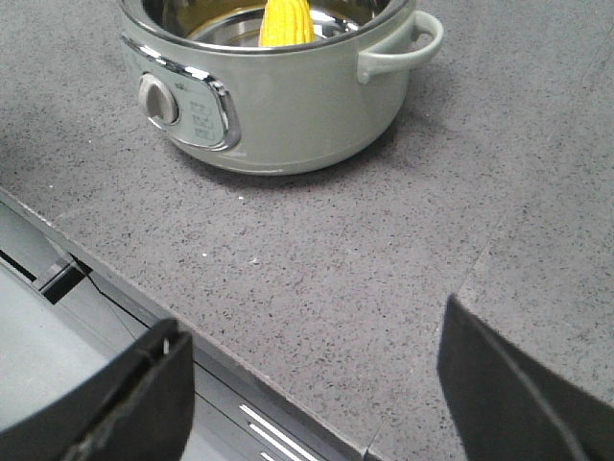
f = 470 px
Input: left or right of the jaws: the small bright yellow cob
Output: left
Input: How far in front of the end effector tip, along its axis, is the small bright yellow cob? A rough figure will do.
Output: 346 mm
